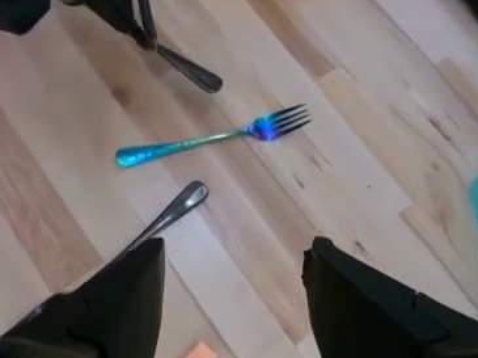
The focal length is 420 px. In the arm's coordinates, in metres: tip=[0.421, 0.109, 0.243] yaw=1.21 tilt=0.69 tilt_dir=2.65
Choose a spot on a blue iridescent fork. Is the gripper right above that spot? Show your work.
Blue iridescent fork: at (274, 125)
Going straight down, the gripper lands at: (172, 304)
Error right in the picture ≈ 0.092 m
Error up in the picture ≈ 0.163 m
Picture right, in the arm's axes = (cos(yaw), sin(yaw)) = (cos(1.21), sin(1.21)) = (0.353, 0.936)
Picture up, in the arm's axes = (-sin(yaw), cos(yaw)) = (-0.936, 0.353)
Move = error right · picture right + error up · picture up = 0.092 · (0.353, 0.936) + 0.163 · (-0.936, 0.353) = (-0.120, 0.144) m
New position = tip + move = (0.421, 0.109) + (-0.120, 0.144) = (0.301, 0.253) m
Distance to move = √((-0.120)² + 0.144²) = 0.187 m
Lined up (within 0.02 m)? 0.187 ≥ 0.02, so no
